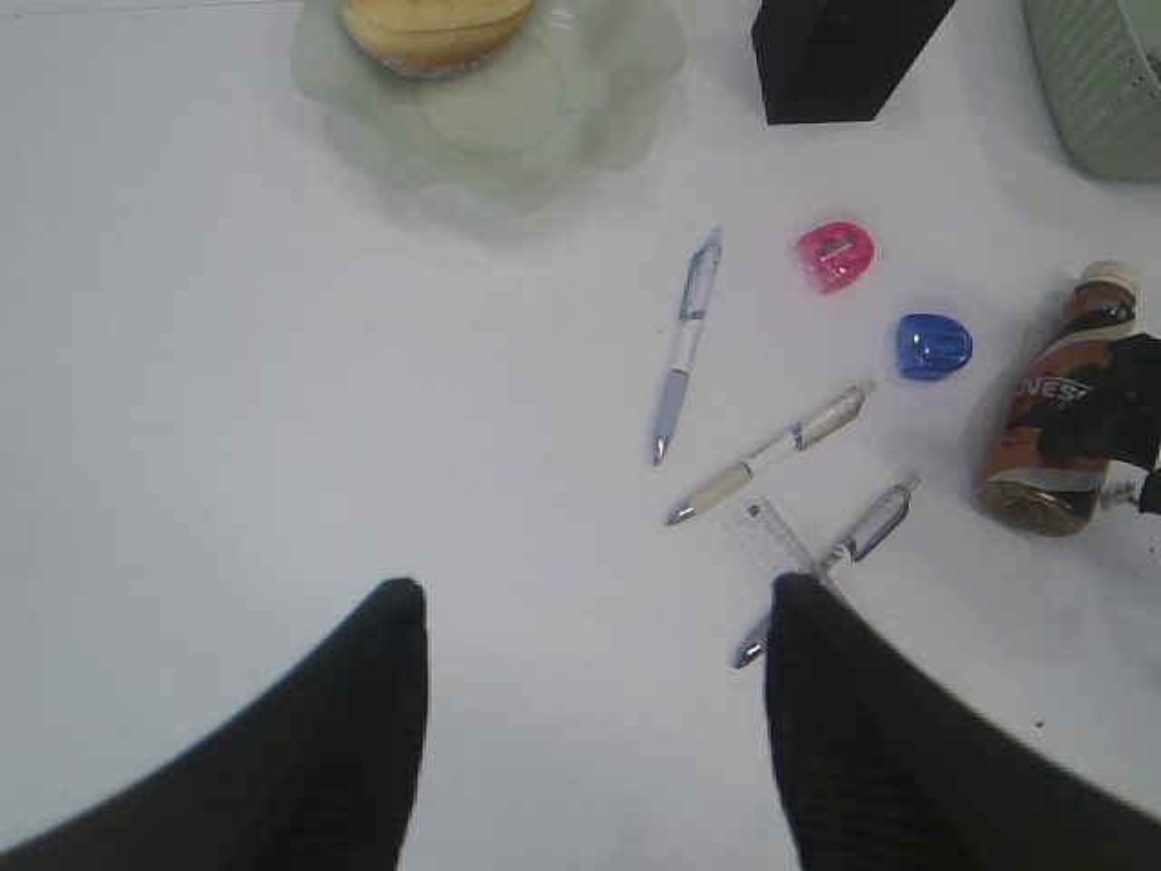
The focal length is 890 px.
<question>To grasp the pink sharpener at <837, 253>, what opening width is needed (cm)?</question>
<answer>Looks like 4.0 cm.</answer>
<question>how far between the pen at <831, 416> and the pink sharpener at <837, 253>
Give it in cm.</question>
<answer>Just about 9.8 cm.</answer>
